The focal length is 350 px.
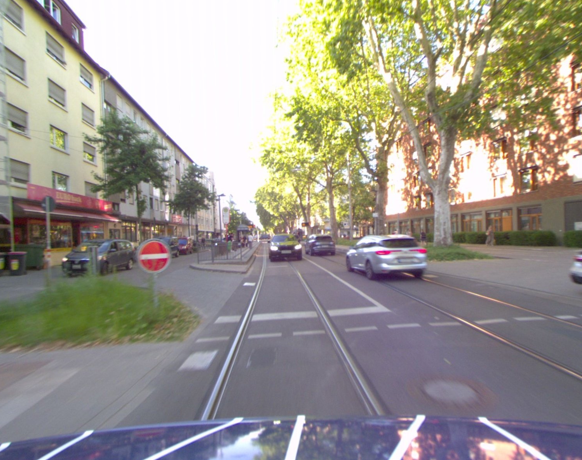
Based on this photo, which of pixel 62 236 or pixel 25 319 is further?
pixel 62 236

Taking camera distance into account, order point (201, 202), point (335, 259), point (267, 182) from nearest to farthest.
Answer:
1. point (335, 259)
2. point (201, 202)
3. point (267, 182)

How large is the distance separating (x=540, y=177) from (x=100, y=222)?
109 feet

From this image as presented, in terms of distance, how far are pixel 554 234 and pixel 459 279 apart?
1727 cm

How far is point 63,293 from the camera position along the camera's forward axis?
770cm

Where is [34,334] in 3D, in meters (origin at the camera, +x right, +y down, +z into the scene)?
(-4.15, 1.71, 5.84)

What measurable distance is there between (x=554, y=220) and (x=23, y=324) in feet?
97.2

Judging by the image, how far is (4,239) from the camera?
19309 millimetres

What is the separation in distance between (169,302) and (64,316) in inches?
81.8

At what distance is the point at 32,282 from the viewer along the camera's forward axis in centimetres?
1479

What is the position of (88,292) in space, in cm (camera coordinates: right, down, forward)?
(-475, 148, 845)

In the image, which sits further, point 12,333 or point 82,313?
point 82,313

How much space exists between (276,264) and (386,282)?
31.8 feet

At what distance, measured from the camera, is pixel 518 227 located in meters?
28.0

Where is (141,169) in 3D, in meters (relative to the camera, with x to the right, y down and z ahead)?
(-9.34, -3.72, 22.60)

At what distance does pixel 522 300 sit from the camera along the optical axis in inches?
320

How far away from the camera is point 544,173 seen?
25.4 m

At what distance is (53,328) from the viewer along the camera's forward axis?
6.12 meters

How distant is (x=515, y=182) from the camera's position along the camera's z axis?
2832cm

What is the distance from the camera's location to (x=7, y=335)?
19.6 feet

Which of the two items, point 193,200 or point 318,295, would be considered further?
point 193,200

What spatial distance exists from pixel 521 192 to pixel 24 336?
31.9 m

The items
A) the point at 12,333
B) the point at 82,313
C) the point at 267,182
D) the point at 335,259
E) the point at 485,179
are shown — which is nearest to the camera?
the point at 12,333
